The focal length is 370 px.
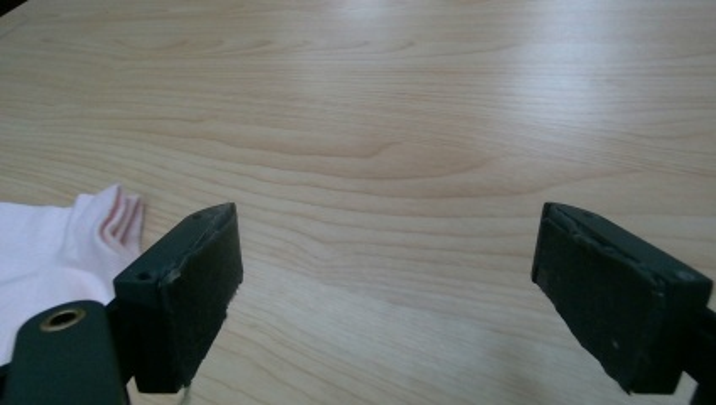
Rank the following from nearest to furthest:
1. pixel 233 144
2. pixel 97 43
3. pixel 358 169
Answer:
pixel 358 169 → pixel 233 144 → pixel 97 43

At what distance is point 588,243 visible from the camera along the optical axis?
73 mm

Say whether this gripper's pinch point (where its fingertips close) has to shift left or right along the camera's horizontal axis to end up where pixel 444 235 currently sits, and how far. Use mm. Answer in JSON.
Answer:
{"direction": "right", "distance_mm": 29}

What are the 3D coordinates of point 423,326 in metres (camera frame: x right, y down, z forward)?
(0.024, 0.046, 0.136)

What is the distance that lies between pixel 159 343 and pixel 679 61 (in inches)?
10.25

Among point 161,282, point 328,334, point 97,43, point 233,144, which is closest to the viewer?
point 161,282

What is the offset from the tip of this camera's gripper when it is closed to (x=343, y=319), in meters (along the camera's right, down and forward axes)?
(-0.014, 0.040, 0.031)

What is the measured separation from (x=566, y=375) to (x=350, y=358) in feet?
0.24

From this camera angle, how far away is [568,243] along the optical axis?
0.08 metres

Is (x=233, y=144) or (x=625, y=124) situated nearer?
(x=625, y=124)

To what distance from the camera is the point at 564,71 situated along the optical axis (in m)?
0.20

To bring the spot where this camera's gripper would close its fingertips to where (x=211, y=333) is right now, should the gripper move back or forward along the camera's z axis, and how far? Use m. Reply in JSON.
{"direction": "back", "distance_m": 0.033}

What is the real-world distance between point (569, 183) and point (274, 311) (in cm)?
13.8

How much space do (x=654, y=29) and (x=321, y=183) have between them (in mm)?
212

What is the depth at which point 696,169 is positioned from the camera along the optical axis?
0.15 m

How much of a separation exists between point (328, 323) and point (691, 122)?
0.19 metres

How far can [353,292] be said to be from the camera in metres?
0.15

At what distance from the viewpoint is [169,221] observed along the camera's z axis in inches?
7.66

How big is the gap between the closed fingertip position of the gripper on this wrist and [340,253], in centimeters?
5.4

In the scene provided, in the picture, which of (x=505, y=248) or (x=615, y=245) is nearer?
(x=615, y=245)

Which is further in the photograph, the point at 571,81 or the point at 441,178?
the point at 571,81

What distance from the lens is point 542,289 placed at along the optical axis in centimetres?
9.0

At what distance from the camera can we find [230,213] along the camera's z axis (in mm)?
92

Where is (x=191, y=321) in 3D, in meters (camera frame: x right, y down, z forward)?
(-0.032, 0.023, 0.071)

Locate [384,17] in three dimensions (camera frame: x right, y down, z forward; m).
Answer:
(0.021, -0.143, 0.283)

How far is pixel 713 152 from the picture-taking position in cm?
15.5

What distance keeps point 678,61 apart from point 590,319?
0.20m
